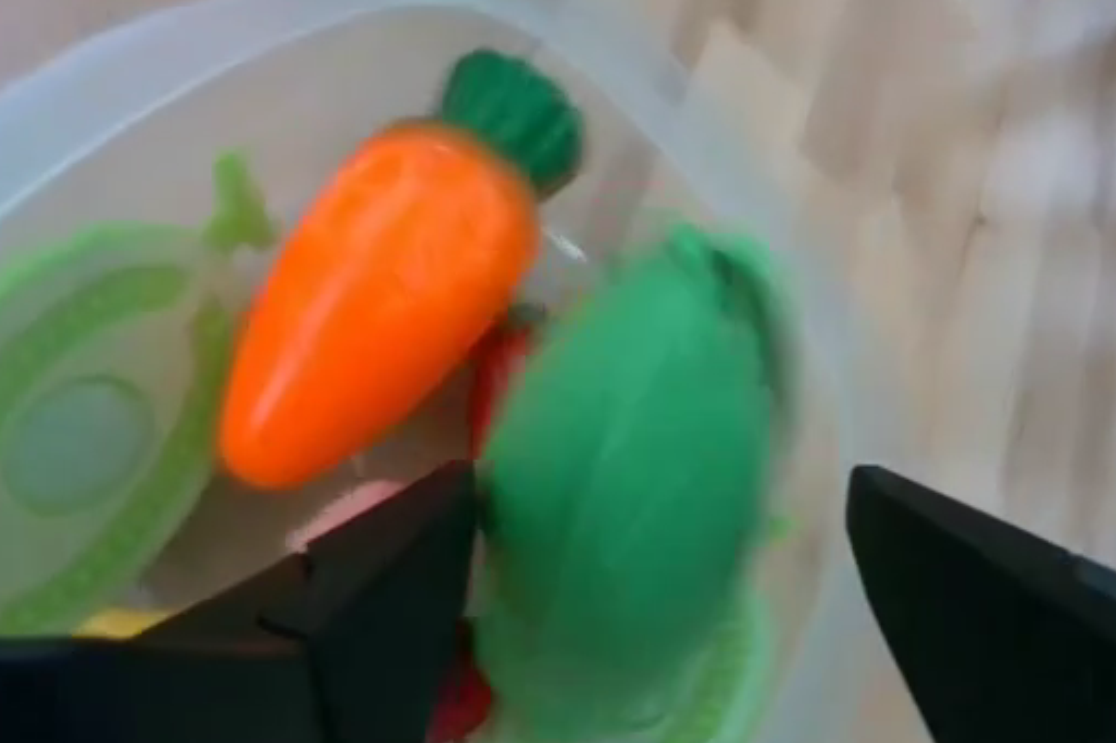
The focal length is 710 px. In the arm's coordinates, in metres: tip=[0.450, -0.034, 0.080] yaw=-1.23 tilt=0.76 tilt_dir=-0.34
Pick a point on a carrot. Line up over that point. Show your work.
Carrot: pixel (408, 253)
Where the gripper would land: (482, 505)
Gap right in the image ≈ -0.034 m
Gap up in the image ≈ 0.044 m
Image right, in the arm's axes = (cos(yaw), sin(yaw)) = (cos(-1.23), sin(-1.23)) = (0.334, -0.942)
Image up, in the arm's axes = (-sin(yaw), cos(yaw)) = (0.942, 0.334)
Move = gap right · image right + gap up · image up = -0.034 · (0.334, -0.942) + 0.044 · (0.942, 0.334) = (0.030, 0.047) m
New position = tip + move = (0.450, -0.034) + (0.030, 0.047) = (0.480, 0.013) m
Length of the move = √(0.030² + 0.047²) = 0.056 m
Already lined up (within 0.02 m)? 0.056 ≥ 0.02, so no
